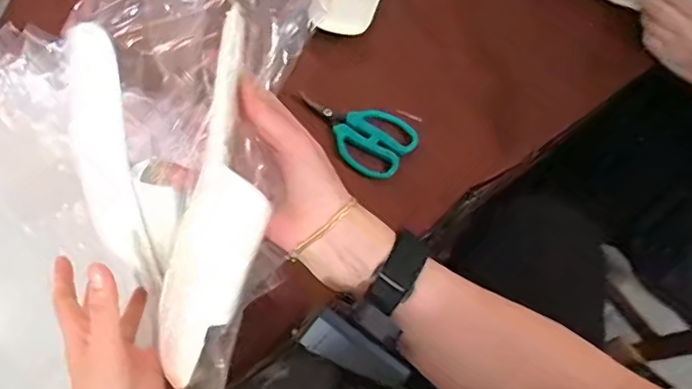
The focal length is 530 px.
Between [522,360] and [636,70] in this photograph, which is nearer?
[522,360]

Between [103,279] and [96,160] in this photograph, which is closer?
[103,279]

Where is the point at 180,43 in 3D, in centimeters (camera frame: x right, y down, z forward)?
(-11.4, -10.3, 34.7)

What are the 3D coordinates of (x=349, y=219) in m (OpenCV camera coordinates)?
(0.000, 0.017, 0.358)

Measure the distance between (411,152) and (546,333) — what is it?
0.981 feet

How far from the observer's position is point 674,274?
36.14 inches

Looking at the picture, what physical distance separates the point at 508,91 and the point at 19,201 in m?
0.636

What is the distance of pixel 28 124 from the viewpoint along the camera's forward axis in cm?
50.4

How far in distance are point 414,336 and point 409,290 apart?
0.102ft

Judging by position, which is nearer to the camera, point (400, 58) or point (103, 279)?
point (103, 279)

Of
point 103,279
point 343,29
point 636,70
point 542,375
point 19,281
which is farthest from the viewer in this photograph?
point 636,70

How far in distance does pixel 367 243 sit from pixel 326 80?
0.395 metres

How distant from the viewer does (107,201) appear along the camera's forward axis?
0.412m

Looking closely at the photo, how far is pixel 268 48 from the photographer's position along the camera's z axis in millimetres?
358

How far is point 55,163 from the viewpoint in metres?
0.499

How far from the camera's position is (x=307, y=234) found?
1.180 feet

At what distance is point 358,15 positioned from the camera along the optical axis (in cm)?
69.3

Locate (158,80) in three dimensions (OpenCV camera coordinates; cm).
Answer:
(-13.3, -8.1, 35.6)

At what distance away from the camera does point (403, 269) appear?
363 millimetres

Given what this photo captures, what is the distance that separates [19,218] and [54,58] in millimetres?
178

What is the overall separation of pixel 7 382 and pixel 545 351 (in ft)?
1.389

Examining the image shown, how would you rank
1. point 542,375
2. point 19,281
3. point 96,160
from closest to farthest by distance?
1. point 542,375
2. point 96,160
3. point 19,281

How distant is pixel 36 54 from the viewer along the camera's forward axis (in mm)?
517
